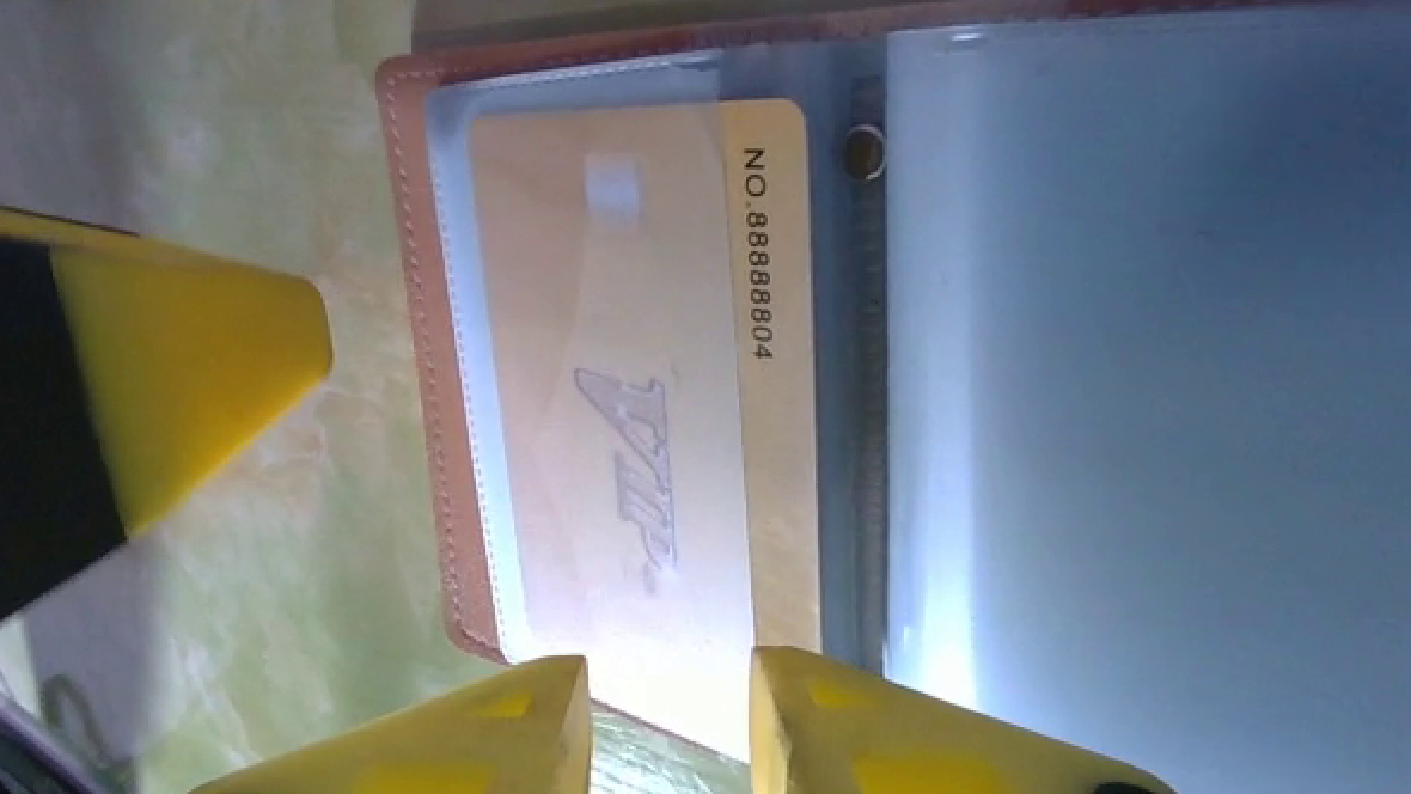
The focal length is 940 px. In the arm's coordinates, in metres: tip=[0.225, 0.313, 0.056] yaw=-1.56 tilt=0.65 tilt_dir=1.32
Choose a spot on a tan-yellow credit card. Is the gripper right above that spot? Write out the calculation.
Tan-yellow credit card: pixel (622, 402)
Spot straight below the gripper: (805, 573)
Offset right in the picture ≈ -0.027 m
Offset up in the picture ≈ 0.017 m
Picture right, in the arm's axes = (cos(yaw), sin(yaw)) = (cos(-1.56), sin(-1.56)) = (0.011, -1.000)
Picture up, in the arm's axes = (-sin(yaw), cos(yaw)) = (1.000, 0.011)
Move = offset right × picture right + offset up × picture up = -0.027 × (0.011, -1.000) + 0.017 × (1.000, 0.011) = (0.017, 0.027) m
Target = tip + move = (0.225, 0.313) + (0.017, 0.027) = (0.242, 0.340) m
Length of the move = √(0.017² + 0.027²) = 0.032 m
Lined up (within 0.02 m)? 0.032 ≥ 0.02, so no
